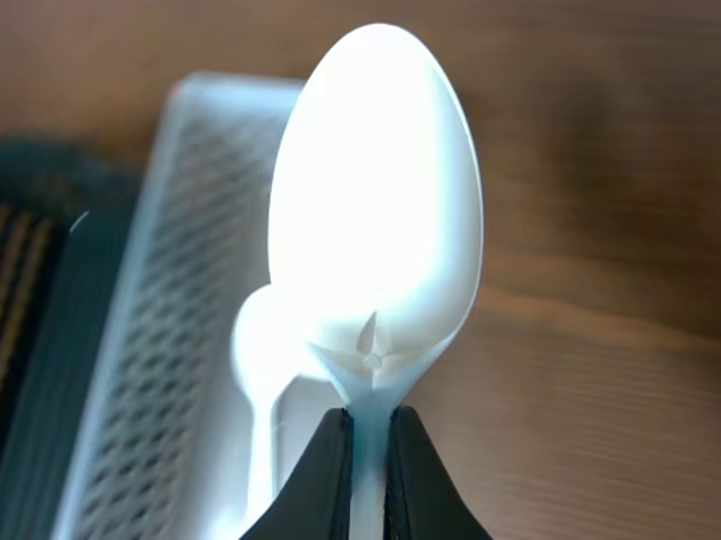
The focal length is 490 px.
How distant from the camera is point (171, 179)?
0.754 ft

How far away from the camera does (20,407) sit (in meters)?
0.312

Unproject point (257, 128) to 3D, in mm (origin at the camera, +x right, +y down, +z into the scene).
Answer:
(-55, -77, 263)

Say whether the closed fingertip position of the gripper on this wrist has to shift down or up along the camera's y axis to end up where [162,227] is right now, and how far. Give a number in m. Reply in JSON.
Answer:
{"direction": "up", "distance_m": 0.055}

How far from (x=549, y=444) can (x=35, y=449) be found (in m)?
0.317

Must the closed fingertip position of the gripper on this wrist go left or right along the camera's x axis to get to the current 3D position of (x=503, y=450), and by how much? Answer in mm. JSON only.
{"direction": "right", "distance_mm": 78}

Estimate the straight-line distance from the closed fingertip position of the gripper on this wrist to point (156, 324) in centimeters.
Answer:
17.3

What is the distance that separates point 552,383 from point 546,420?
2.1 centimetres

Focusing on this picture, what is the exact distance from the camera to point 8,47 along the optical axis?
0.389 meters

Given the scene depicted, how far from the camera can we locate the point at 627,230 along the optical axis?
27.5cm

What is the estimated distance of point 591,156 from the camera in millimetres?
287

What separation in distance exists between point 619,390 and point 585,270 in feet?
0.223

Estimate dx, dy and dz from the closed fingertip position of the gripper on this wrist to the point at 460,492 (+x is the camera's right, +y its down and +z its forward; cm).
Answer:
(5.4, 8.8, 17.2)

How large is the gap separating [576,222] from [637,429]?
0.386 feet

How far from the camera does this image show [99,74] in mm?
366

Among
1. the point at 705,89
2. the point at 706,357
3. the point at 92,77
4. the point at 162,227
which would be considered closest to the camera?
the point at 162,227

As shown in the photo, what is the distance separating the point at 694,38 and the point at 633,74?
0.042m

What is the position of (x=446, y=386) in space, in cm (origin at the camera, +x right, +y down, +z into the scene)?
(4.9, 6.7, 27.8)

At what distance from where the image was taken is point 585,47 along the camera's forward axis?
30.0 cm

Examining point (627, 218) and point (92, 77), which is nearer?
point (627, 218)

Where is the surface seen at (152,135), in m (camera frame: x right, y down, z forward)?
(-0.148, -0.096, 0.347)

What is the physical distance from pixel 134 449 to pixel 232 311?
9.3 centimetres

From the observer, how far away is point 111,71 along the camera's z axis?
36.5 cm

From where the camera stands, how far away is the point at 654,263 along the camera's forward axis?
26.9 centimetres

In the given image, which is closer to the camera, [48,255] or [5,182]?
[5,182]

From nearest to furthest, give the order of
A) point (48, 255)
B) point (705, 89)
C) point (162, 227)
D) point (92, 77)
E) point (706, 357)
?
point (162, 227)
point (706, 357)
point (705, 89)
point (48, 255)
point (92, 77)

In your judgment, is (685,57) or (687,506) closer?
(687,506)
